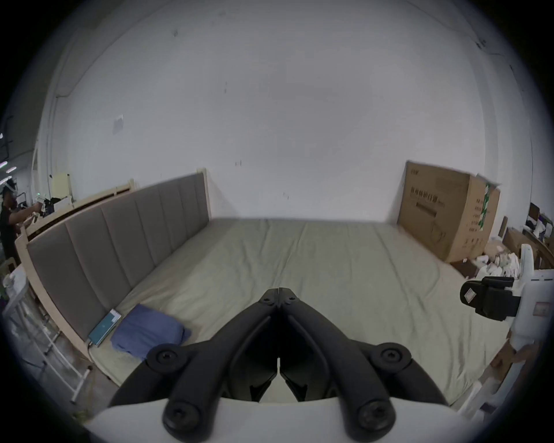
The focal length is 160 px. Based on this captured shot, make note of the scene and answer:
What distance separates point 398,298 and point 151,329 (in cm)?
81.0

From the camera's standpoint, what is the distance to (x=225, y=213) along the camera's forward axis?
3.985ft

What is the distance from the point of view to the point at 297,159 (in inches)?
40.60

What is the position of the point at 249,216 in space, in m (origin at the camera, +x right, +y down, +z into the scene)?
(-0.207, -0.046, 1.210)

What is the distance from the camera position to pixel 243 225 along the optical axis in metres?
1.064

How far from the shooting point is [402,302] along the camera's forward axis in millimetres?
414

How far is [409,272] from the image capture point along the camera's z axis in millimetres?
550

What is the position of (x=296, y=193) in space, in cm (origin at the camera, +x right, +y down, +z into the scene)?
(13.5, -20.0, 111.8)

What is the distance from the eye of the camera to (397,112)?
2.657 feet

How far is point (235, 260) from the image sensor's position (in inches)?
27.17

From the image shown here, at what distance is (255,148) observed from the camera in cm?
102.4

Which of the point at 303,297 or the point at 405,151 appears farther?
the point at 405,151

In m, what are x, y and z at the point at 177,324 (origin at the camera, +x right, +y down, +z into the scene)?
(-0.293, 0.300, 0.362)

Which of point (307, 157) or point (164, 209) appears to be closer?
point (164, 209)

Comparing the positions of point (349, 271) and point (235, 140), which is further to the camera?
point (235, 140)

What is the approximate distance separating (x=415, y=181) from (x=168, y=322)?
1516mm

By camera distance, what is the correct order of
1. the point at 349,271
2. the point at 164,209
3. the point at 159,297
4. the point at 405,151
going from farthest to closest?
the point at 405,151 > the point at 164,209 > the point at 349,271 > the point at 159,297

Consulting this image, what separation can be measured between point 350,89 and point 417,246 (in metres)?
1.107

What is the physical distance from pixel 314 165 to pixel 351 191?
328mm

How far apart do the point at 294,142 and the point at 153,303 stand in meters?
1.129

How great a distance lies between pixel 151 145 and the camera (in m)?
1.030

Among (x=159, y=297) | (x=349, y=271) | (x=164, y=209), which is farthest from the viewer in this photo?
(x=164, y=209)

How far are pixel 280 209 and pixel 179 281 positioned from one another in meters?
0.815
